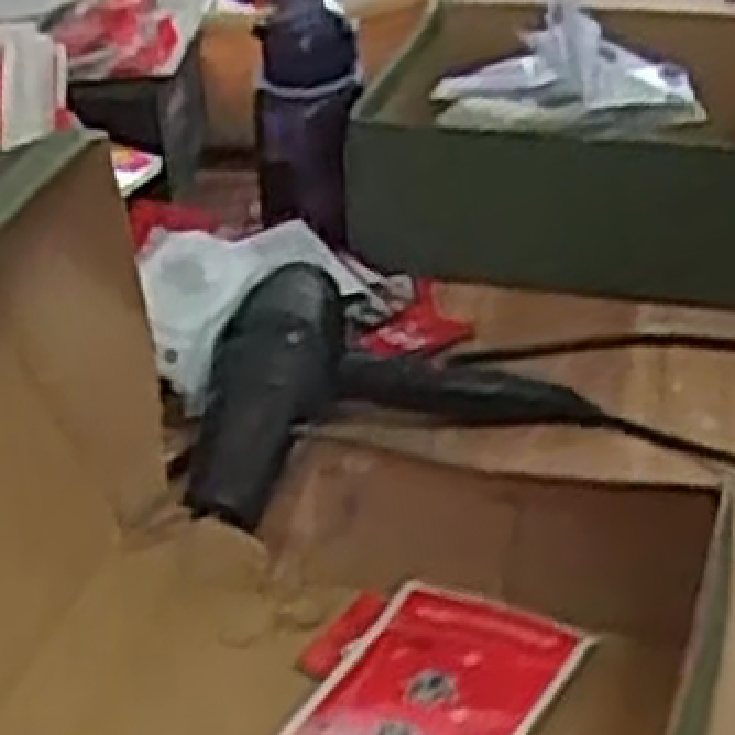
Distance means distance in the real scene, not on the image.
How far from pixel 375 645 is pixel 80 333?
0.247 m

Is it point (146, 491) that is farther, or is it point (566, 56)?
point (566, 56)

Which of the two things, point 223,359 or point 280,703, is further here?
point 223,359

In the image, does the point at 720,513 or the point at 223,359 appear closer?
the point at 720,513

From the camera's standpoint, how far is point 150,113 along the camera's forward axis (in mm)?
1343

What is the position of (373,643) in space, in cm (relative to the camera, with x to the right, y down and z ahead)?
(0.3, 15.8, 98.2)

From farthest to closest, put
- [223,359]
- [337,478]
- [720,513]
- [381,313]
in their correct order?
[381,313]
[223,359]
[337,478]
[720,513]

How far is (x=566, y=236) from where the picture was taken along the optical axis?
1.436 m

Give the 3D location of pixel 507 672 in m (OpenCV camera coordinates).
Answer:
(0.077, 0.168, 0.952)

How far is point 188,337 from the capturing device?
118.1 centimetres

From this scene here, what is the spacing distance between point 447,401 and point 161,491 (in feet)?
0.681

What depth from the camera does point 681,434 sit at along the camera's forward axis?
1145 millimetres

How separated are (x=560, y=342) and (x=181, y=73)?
1.260 feet

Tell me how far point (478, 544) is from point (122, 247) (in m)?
0.277

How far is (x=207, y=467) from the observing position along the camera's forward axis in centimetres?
108.0

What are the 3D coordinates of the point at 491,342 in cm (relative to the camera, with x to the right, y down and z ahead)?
(8.9, -1.8, 125.9)

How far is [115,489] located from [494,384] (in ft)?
0.939

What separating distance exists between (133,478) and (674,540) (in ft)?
1.143

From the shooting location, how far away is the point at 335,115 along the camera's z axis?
1.370m

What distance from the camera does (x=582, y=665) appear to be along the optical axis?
94.8cm

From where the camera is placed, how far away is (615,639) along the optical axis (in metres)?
0.965

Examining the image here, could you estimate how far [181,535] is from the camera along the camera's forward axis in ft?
3.483

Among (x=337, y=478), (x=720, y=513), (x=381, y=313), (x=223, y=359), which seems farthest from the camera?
(x=381, y=313)
